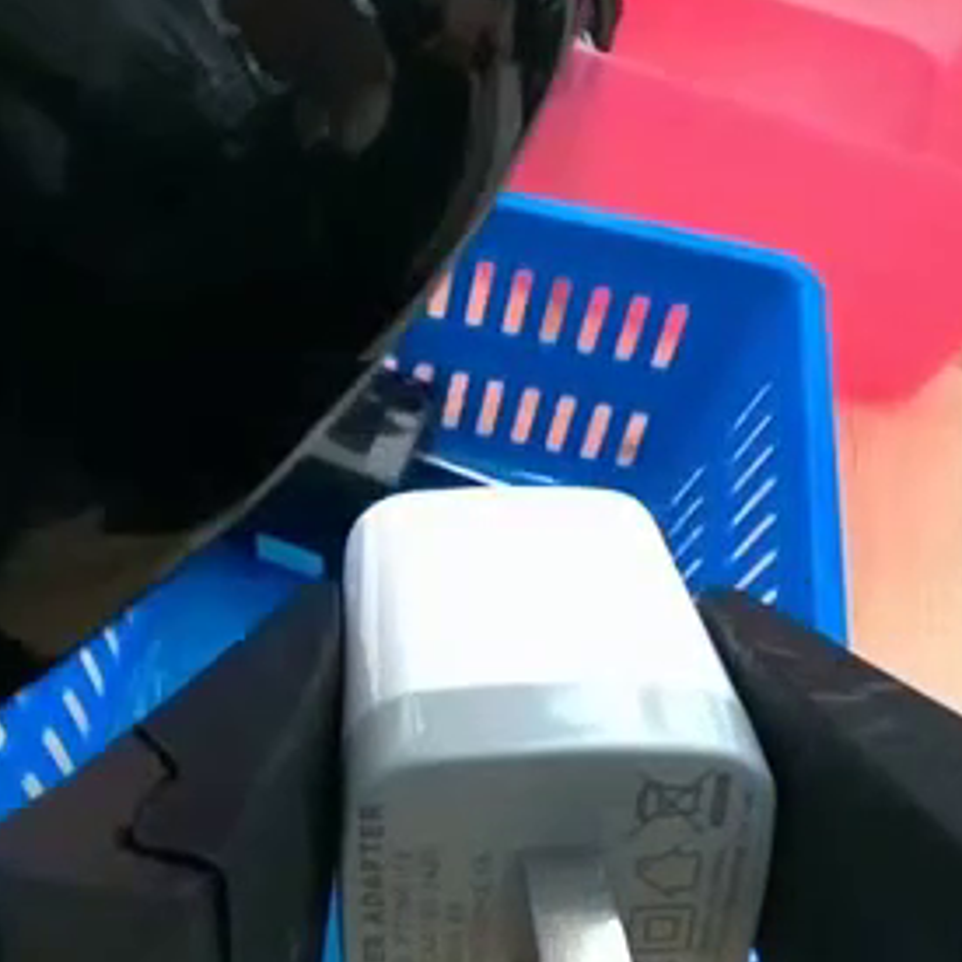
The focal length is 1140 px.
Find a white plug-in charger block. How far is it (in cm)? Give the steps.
Position in the image: (547, 732)
Opposite edges: (348, 767), (764, 767)
Size in pixels = 764 - 348 = 416 px
Real size ~ 2.8 cm
Depth = focal length * real size / size in pixels = 1140 * 2.8 / 416 = 7.7 cm
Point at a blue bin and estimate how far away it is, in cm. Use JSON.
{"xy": [610, 341], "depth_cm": 20.3}
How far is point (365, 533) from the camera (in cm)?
10.2
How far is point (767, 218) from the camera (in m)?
0.219
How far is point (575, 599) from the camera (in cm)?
8.9
